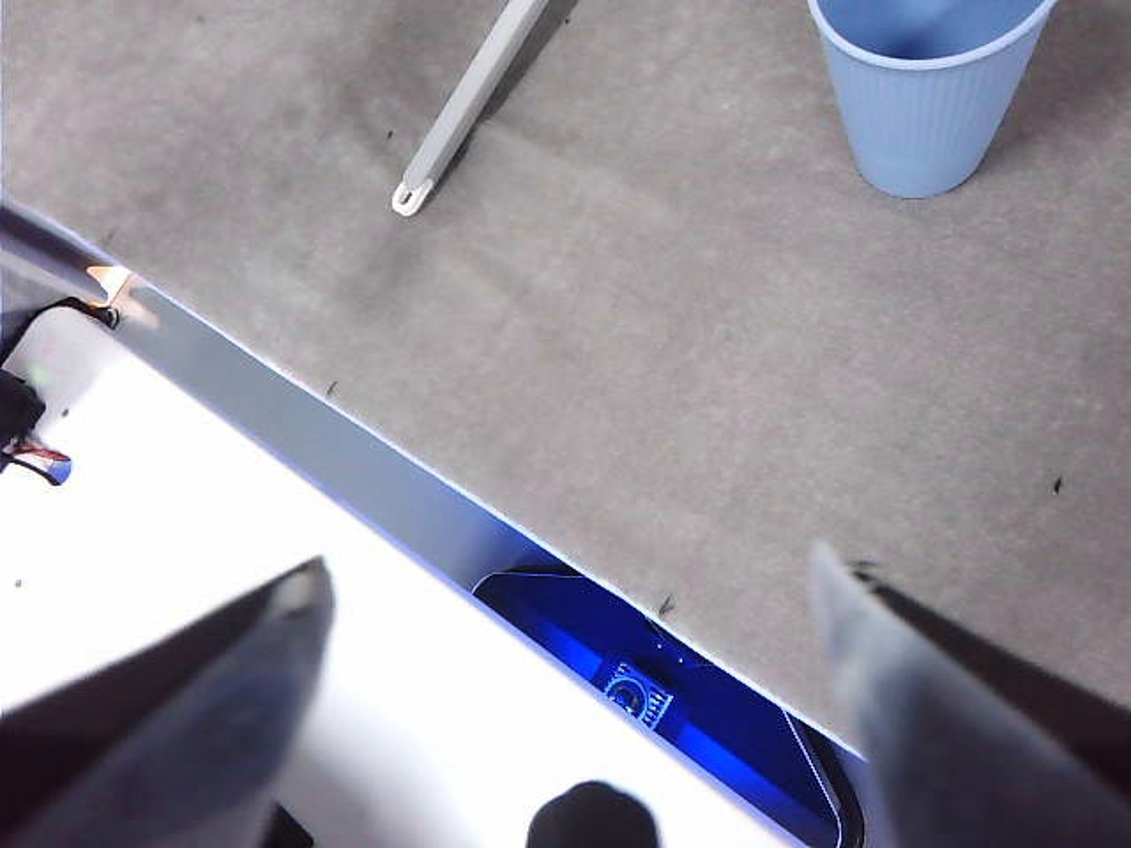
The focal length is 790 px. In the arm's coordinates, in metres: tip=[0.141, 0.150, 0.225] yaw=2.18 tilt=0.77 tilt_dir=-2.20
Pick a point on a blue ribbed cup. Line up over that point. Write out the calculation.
Blue ribbed cup: at (925, 71)
Where the gripper would land: (736, 658)
Gap right in the picture ≈ 0.087 m
Gap up in the picture ≈ 0.178 m
Picture right, in the arm's axes = (cos(yaw), sin(yaw)) = (cos(2.18), sin(2.18)) = (-0.572, 0.820)
Picture up, in the arm's axes = (-sin(yaw), cos(yaw)) = (-0.820, -0.572)
Move = gap right × picture right + gap up × picture up = 0.087 × (-0.572, 0.820) + 0.178 × (-0.820, -0.572) = (-0.196, -0.030) m
Goal = tip + move = (0.141, 0.150) + (-0.196, -0.030) = (-0.055, 0.120) m
Length of the move = √((-0.196)² + (-0.030)²) = 0.198 m
Lined up before moving (within 0.02 m)? 0.198 ≥ 0.02, so no
